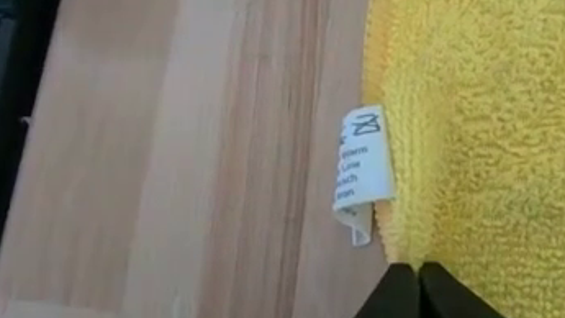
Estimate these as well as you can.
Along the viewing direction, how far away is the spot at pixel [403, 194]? 115 millimetres
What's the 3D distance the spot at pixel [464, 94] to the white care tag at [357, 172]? 34 millimetres
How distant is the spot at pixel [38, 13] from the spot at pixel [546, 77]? 134 millimetres
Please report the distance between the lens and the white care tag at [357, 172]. 114 millimetres
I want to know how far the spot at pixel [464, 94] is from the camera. 124 millimetres
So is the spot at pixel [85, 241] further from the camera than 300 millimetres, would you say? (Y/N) N
